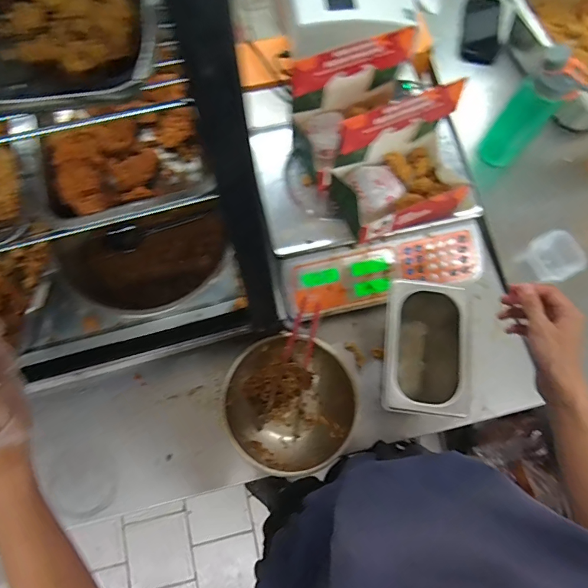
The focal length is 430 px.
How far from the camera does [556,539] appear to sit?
29.9 cm

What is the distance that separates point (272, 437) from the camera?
0.657 meters

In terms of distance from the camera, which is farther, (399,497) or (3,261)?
(3,261)

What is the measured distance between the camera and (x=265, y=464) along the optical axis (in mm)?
595

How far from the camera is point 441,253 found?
696 millimetres

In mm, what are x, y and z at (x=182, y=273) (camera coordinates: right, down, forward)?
(-153, -28, 585)

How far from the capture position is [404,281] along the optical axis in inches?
23.61

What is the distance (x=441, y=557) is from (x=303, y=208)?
1.645ft

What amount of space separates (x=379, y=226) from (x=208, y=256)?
246mm

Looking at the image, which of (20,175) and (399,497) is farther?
(20,175)

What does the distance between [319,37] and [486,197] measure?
16.20 inches

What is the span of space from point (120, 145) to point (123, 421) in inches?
16.42

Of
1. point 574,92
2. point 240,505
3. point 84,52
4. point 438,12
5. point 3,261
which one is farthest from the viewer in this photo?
point 240,505

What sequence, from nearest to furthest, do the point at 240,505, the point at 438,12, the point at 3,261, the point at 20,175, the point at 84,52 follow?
the point at 84,52
the point at 20,175
the point at 3,261
the point at 438,12
the point at 240,505

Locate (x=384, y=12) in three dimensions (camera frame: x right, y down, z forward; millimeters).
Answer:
(149, -466, 716)

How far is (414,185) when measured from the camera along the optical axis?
2.208ft

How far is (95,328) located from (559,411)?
1.913ft

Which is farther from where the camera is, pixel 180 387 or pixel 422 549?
pixel 180 387

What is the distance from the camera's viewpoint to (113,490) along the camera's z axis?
0.672 metres

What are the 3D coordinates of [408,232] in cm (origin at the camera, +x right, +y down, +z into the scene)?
(17.9, -9.5, 67.2)

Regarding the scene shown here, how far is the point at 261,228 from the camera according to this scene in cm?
42.6

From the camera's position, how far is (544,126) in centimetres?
82.3

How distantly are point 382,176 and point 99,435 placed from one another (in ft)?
1.917
